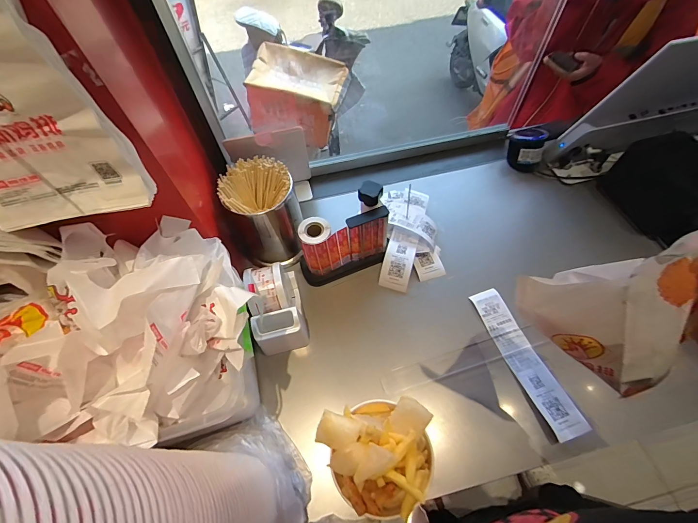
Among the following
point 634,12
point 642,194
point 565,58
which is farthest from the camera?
point 565,58

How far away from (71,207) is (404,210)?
1.709 feet

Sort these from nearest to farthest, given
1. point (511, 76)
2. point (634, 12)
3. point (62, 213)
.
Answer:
1. point (62, 213)
2. point (634, 12)
3. point (511, 76)

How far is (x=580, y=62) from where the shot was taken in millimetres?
865

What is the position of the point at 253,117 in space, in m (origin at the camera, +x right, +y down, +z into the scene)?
(-0.450, -0.679, 1.528)

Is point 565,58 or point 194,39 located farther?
point 194,39

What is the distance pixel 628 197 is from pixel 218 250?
89.1cm

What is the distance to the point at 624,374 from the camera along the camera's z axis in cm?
29.5

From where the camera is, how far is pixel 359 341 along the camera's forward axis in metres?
0.68

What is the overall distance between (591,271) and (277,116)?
4.890 ft

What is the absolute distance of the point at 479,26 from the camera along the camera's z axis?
2284 mm

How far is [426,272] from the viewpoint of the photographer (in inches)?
25.13

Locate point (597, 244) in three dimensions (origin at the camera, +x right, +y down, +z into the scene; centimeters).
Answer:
(60.3, -4.1, 78.4)

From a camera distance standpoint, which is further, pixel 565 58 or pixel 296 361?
pixel 565 58

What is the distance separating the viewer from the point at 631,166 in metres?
0.65

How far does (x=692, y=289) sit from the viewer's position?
26.3 centimetres

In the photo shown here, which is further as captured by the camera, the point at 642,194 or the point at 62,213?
the point at 642,194

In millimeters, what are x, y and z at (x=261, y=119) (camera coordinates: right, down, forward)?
(-412, -666, 1513)

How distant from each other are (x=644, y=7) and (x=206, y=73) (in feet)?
8.31

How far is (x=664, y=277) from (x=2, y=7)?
48.4cm

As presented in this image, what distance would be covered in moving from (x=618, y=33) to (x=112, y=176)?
1.20 m

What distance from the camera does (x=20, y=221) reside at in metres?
0.32

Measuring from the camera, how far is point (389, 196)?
0.71 m
